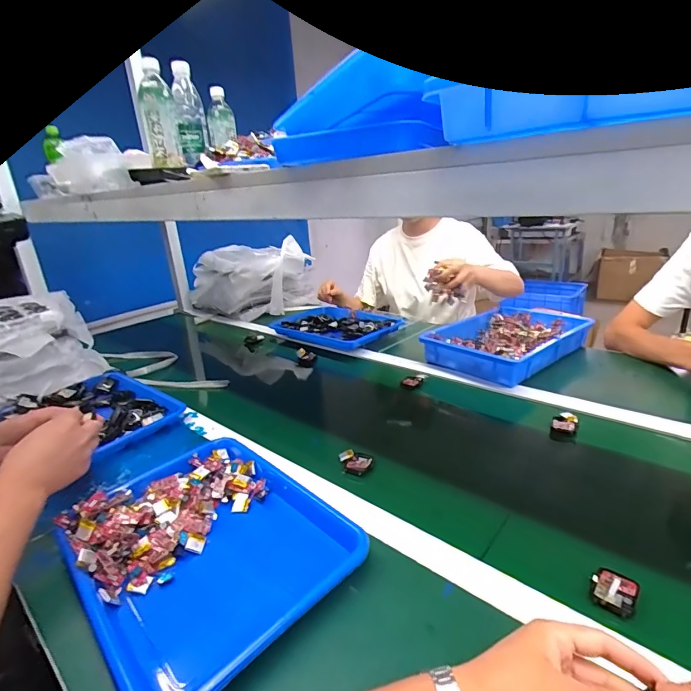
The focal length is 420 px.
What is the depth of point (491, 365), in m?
0.96
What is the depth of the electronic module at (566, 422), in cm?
69.1
